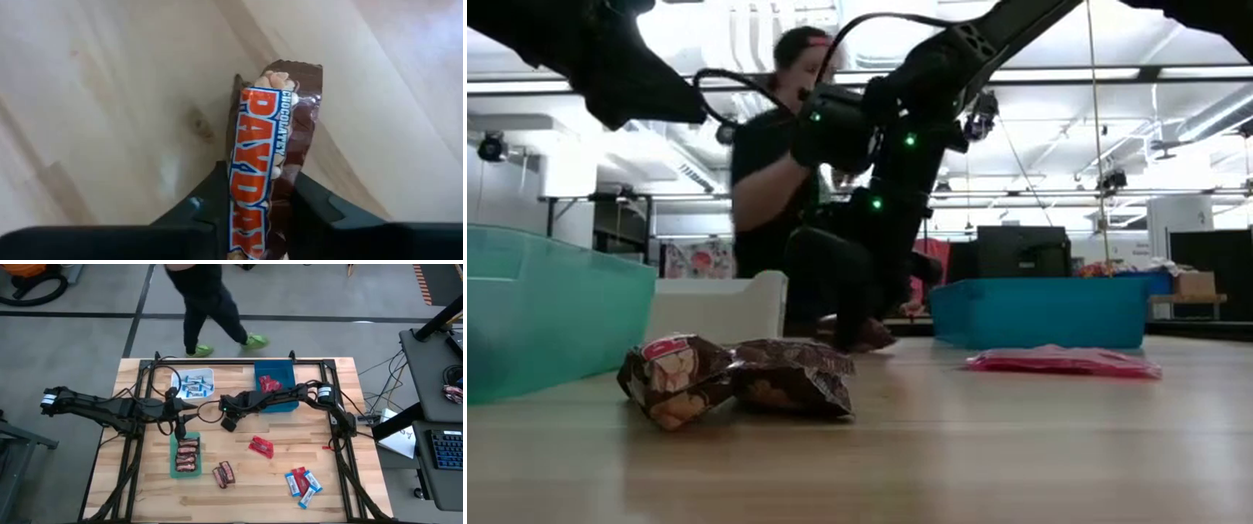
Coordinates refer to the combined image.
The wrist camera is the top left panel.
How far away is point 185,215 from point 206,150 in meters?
0.050

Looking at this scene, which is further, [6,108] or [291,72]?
[6,108]

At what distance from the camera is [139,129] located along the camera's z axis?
0.110 metres

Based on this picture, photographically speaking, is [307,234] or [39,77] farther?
[39,77]

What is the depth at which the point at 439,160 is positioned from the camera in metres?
0.111

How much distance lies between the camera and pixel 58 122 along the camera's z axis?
0.109 metres

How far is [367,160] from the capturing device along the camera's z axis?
4.36 inches

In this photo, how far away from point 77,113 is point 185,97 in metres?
0.047

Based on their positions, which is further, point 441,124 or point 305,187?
point 441,124

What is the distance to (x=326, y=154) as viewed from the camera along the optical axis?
0.363ft

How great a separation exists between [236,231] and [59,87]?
9.7 cm

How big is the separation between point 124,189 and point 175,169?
0.077 feet

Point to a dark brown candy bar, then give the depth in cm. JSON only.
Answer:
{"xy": [267, 141], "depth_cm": 7.6}

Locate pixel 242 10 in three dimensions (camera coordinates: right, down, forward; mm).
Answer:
(5, -54, 113)

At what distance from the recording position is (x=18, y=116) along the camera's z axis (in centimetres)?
10.9

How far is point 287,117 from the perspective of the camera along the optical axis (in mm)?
77

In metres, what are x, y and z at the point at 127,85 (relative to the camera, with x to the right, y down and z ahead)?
(-0.045, -0.020, 0.110)

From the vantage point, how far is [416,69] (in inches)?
4.46
